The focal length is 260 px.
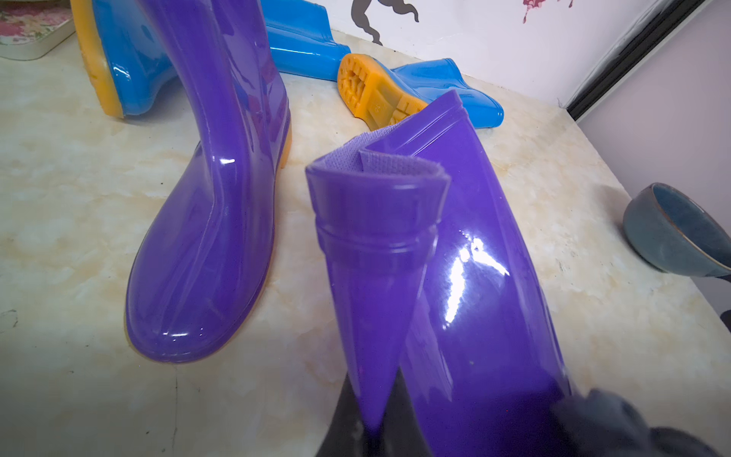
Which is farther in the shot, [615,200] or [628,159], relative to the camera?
[628,159]

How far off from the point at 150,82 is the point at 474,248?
0.285m

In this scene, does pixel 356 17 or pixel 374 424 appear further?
pixel 356 17

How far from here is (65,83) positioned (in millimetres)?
244

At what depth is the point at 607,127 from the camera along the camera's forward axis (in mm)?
631

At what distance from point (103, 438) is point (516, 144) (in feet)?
1.933

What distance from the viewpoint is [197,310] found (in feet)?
0.489

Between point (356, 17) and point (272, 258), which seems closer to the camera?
point (272, 258)

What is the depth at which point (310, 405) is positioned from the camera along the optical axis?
17.7 cm

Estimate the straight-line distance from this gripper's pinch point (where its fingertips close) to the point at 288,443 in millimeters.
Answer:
119

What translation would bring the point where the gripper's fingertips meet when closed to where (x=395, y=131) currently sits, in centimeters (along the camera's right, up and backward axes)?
(1.3, 9.0, -2.6)

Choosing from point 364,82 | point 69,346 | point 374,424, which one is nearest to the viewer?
point 374,424

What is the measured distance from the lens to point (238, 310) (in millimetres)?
165

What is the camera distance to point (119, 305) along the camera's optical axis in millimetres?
173

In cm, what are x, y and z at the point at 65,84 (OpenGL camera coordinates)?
(-29.0, 12.2, -24.4)

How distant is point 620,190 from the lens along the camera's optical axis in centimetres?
50.4

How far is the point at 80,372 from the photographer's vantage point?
5.94 inches

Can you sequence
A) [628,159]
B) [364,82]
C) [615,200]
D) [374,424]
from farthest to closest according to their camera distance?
[628,159]
[615,200]
[364,82]
[374,424]

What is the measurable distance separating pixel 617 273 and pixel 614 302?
0.057 metres

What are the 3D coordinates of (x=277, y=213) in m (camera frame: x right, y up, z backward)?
(-0.086, 0.007, -0.244)

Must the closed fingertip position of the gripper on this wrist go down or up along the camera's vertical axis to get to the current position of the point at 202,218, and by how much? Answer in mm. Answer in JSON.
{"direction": "up", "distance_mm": 52}

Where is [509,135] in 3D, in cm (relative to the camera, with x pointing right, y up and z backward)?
(26.9, 15.3, -48.4)

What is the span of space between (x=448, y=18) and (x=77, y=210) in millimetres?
638

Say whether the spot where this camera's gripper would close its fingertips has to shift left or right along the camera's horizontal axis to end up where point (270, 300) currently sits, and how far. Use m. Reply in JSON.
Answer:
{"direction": "left", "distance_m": 0.077}

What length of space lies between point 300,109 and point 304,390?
0.970 ft

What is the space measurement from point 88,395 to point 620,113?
0.958 m

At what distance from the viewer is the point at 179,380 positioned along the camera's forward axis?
6.41 inches
